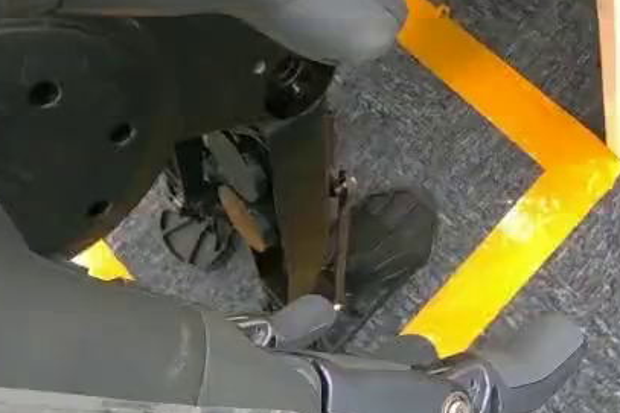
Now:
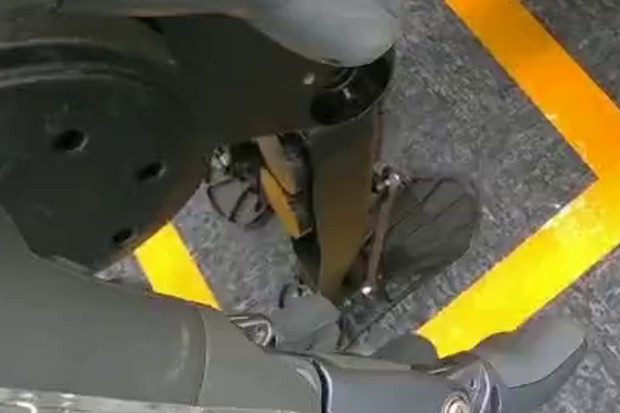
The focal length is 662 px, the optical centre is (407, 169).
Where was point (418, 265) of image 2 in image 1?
[383, 279]
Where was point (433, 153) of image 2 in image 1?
[384, 168]
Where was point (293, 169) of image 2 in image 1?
[251, 174]
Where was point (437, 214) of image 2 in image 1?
[396, 225]
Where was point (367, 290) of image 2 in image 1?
[338, 307]
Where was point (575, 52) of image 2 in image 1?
[506, 56]
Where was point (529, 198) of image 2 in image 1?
[481, 199]
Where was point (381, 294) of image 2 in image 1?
[351, 312]
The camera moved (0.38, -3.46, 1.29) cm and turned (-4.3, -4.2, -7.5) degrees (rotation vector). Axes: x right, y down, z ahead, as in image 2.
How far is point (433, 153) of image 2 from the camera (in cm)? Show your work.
Same point in image 1: (384, 168)
Lens distortion: small
Corrected for the turn = (384, 168) rotated by (4.3, 4.2, 7.5) degrees = (436, 119)
Parallax in y = 119 − 153 = -34 px
Pixels from centre = 119 − 169 = -50 px
Depth = (focal length × move down − pixels from centre × move ahead) ÷ parallax = (662 × (-3.46) − (-50) × 1.29) ÷ (-34) = (-2290.52 − (-64.5)) ÷ (-34) = -2226.02 ÷ (-34) = 65.5 cm
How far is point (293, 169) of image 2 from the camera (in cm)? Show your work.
Same point in image 1: (251, 174)
Lens distortion: small
Corrected for the turn = (251, 174) rotated by (4.3, 4.2, 7.5) degrees = (305, 108)
Parallax in y = 108 − 169 = -61 px
Pixels from centre = 108 − 169 = -61 px
Depth = (focal length × move down − pixels from centre × move ahead) ÷ parallax = (662 × (-3.46) − (-61) × 1.29) ÷ (-61) = (-2290.52 − (-78.69)) ÷ (-61) = -2211.83 ÷ (-61) = 36.3 cm
